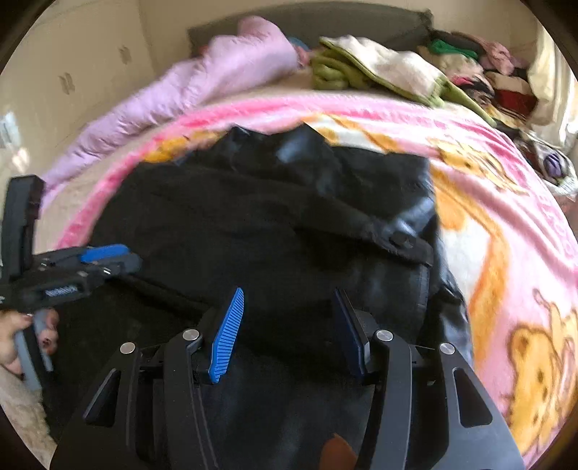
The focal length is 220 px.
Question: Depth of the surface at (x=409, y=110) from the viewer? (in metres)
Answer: around 0.442 m

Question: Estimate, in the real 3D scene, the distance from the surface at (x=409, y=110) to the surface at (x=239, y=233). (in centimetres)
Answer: around 54.8 cm

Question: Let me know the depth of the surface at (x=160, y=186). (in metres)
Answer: around 0.242 m

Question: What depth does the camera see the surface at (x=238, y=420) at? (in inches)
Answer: around 4.2 in

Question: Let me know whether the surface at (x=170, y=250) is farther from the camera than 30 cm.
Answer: no

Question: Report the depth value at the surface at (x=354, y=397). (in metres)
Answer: around 0.111 m

